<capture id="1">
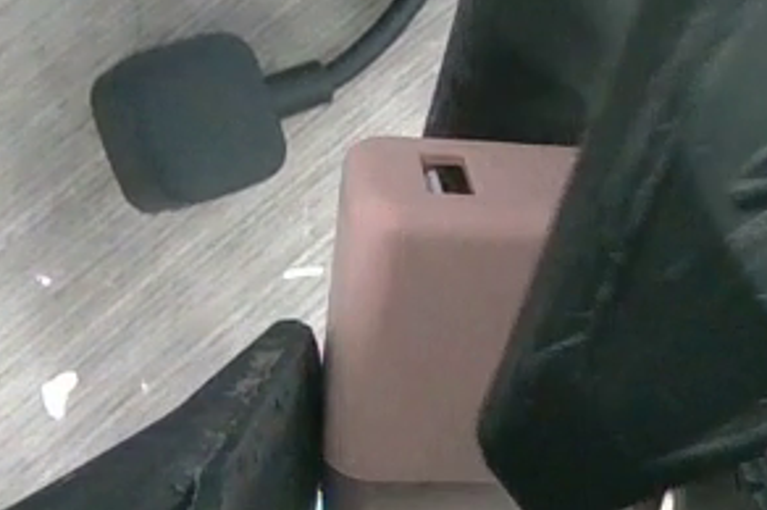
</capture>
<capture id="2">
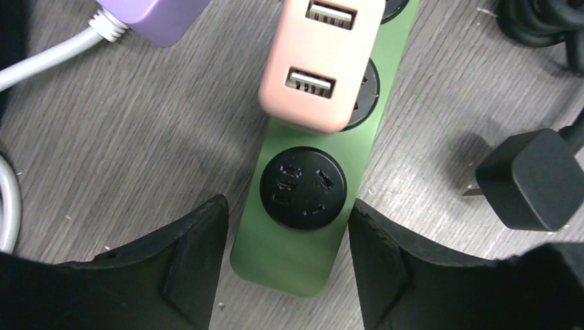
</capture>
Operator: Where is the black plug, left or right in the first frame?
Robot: left
